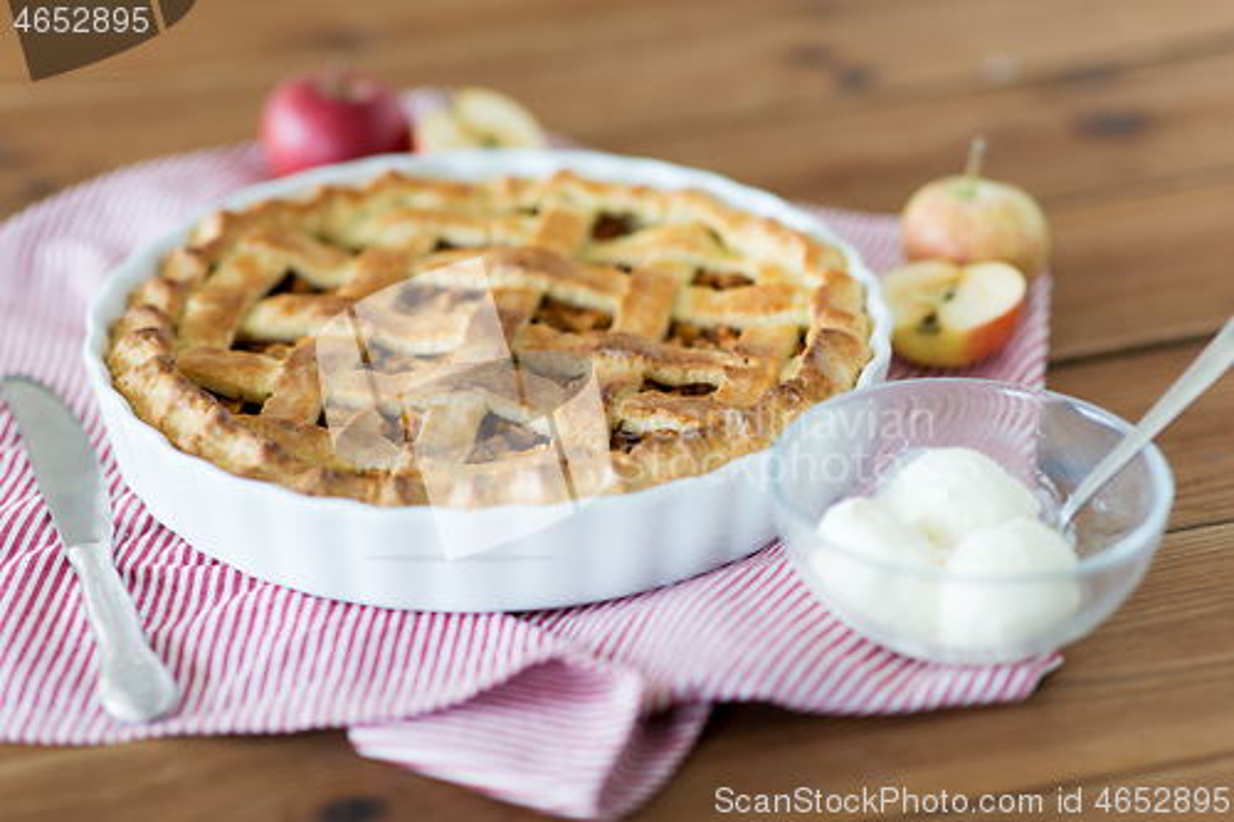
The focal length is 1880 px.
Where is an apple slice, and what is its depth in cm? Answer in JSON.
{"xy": [953, 309], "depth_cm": 71.5}
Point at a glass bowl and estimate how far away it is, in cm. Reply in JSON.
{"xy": [1020, 450], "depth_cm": 61.3}
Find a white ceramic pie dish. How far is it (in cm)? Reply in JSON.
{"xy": [410, 536], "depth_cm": 57.2}
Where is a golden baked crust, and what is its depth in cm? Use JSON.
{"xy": [559, 299], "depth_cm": 69.9}
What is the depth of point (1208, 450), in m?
0.66
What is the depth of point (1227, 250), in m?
0.79
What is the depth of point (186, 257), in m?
0.71
